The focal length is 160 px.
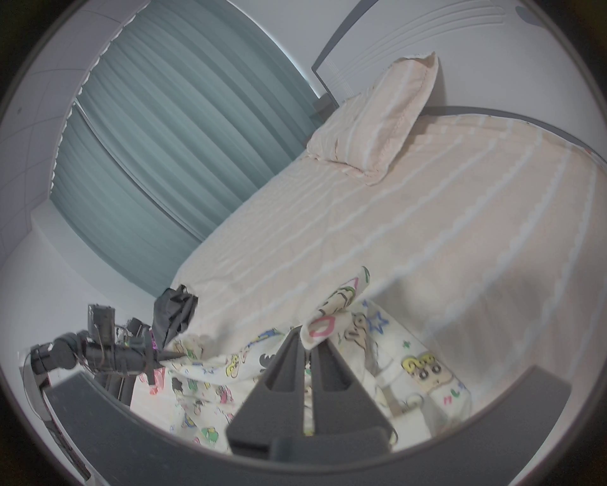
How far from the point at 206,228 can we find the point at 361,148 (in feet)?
5.46

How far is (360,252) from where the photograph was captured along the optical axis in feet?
0.81

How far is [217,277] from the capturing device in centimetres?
54.1

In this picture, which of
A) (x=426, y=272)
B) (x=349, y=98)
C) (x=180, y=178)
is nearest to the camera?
(x=426, y=272)

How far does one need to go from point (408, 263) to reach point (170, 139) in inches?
71.12

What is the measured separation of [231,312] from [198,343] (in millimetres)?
113

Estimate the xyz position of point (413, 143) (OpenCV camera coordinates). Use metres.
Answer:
(0.293, -0.264, 0.342)

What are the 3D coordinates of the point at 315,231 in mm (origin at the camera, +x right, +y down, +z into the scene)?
(27, -27, 359)

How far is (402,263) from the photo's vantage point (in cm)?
19.3

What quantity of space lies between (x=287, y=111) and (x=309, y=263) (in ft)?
4.76

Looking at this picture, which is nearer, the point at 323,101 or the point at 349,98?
the point at 349,98

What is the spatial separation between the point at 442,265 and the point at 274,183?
37.09 inches

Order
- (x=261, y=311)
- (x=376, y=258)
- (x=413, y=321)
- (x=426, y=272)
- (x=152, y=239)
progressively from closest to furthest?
(x=413, y=321) < (x=426, y=272) < (x=376, y=258) < (x=261, y=311) < (x=152, y=239)

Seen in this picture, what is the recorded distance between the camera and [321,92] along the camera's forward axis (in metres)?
0.98

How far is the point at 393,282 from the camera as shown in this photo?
0.608 ft

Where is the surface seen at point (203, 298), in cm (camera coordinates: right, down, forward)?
(-35.8, 19.8, 51.5)

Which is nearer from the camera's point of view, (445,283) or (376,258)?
(445,283)

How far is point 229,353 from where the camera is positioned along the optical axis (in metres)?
0.27

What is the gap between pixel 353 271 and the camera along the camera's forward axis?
9.23 inches

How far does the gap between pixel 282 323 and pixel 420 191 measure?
329 millimetres

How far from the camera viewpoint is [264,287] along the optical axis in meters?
0.34

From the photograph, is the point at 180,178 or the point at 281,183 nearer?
the point at 281,183

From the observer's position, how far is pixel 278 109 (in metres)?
1.14
